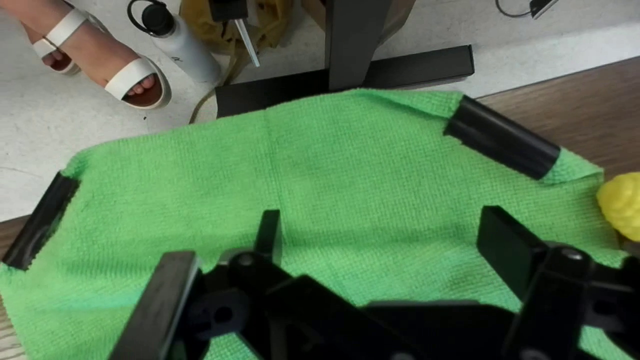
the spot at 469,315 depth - 0.094m
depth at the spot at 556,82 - 0.174m
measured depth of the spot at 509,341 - 0.076m
